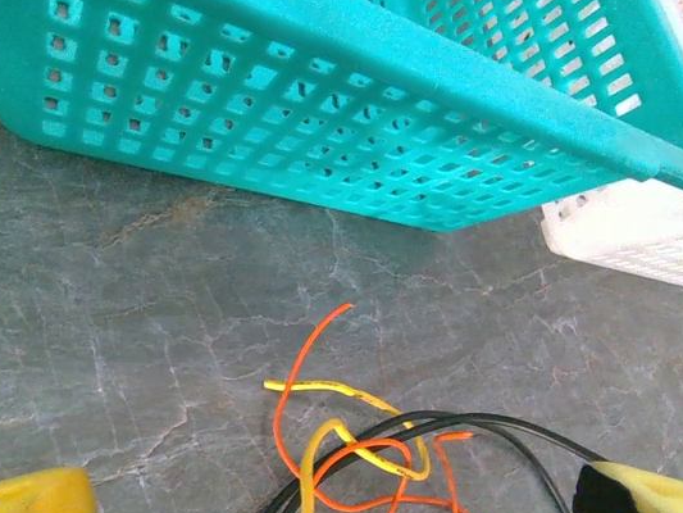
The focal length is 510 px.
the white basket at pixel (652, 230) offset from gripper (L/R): 15.3 cm to the right
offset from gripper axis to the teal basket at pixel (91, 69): 5.7 cm to the left / 7.1 cm up
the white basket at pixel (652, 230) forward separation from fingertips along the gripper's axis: 16.3 cm
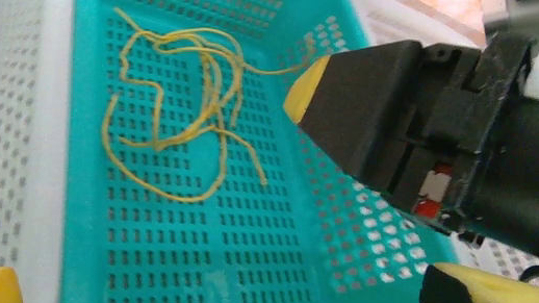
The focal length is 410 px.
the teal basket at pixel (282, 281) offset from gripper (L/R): 5.1 cm to the right
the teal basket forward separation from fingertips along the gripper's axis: 17.3 cm
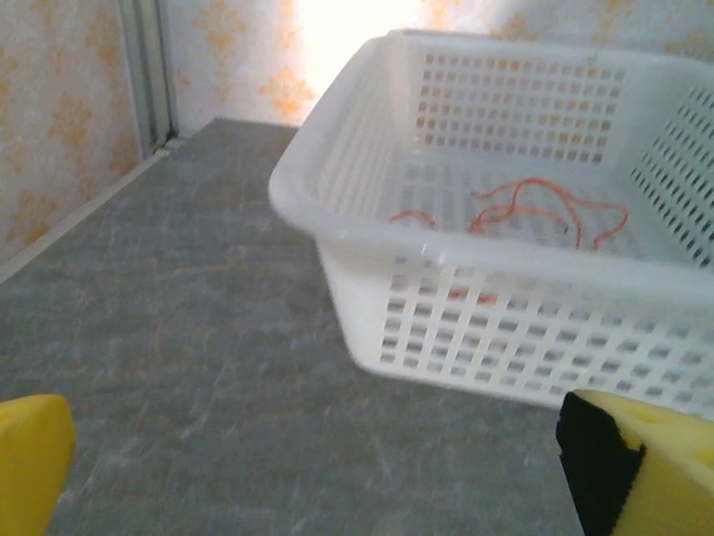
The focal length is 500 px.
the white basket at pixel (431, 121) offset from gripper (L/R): 10.8 cm to the right
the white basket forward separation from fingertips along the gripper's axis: 38.8 cm
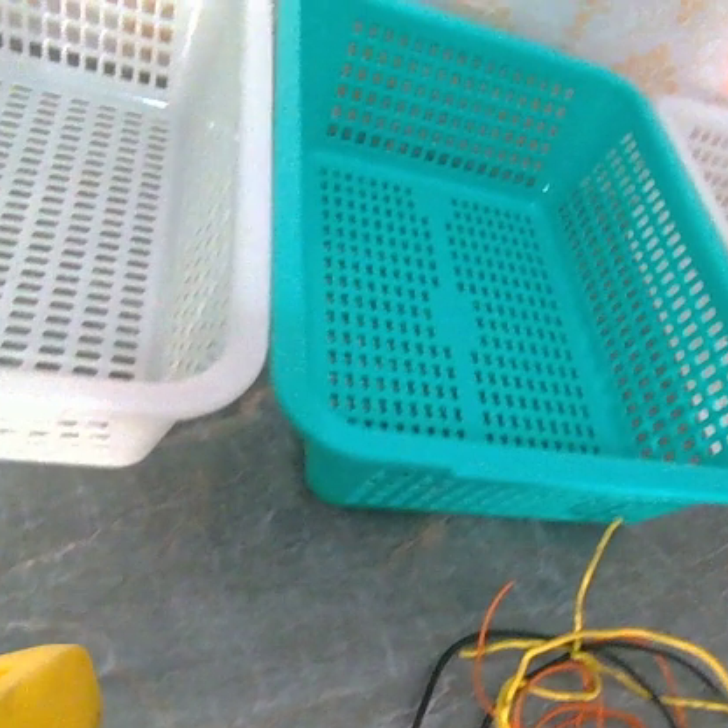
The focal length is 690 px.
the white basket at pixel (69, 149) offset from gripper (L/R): 21.3 cm to the left
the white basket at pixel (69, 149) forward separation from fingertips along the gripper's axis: 35.7 cm
